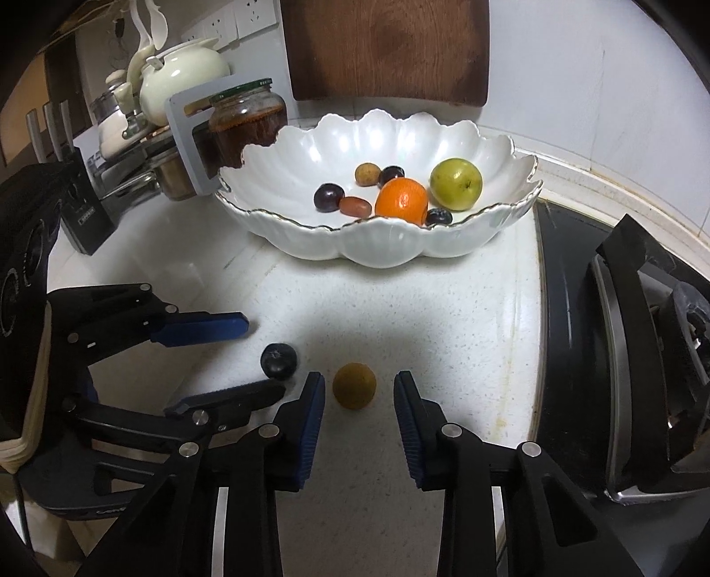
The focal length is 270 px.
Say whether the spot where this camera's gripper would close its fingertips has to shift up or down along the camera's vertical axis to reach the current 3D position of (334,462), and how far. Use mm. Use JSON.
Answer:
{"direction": "down", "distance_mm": 42}

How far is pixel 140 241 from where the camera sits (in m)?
0.302

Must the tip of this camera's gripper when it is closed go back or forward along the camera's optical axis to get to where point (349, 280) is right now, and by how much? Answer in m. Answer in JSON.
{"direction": "forward", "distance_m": 0.068}

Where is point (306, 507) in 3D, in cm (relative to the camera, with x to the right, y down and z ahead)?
(-2.5, 9.8, 10.4)

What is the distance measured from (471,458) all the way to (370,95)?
374mm

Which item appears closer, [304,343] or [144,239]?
[304,343]

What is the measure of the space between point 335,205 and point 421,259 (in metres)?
0.094

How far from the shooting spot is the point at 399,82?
0.246 metres

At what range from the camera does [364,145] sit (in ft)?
1.006

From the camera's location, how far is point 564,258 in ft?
0.621

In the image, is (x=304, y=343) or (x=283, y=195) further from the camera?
(x=283, y=195)

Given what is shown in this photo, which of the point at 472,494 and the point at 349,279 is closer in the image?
the point at 472,494

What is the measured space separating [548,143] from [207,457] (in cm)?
42.0

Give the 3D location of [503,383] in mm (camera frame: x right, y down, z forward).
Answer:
(82, 45, 135)

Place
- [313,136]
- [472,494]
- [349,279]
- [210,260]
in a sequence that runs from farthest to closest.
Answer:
[313,136]
[210,260]
[349,279]
[472,494]

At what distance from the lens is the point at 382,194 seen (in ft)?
0.620

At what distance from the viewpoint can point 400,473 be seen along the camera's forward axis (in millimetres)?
113

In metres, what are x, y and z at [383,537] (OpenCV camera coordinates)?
(0.011, 0.107, 0.092)

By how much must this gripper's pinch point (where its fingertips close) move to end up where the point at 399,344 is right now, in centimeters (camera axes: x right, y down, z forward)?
(2.3, -1.3, 3.1)

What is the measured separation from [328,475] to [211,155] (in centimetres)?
39.3

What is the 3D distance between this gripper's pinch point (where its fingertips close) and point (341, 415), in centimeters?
2.5

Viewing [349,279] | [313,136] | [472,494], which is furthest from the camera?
[313,136]

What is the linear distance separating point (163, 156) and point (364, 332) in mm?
397

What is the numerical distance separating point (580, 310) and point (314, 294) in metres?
0.200

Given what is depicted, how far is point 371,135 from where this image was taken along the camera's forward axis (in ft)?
1.000

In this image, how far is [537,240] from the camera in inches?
8.29

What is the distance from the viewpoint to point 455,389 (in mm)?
138
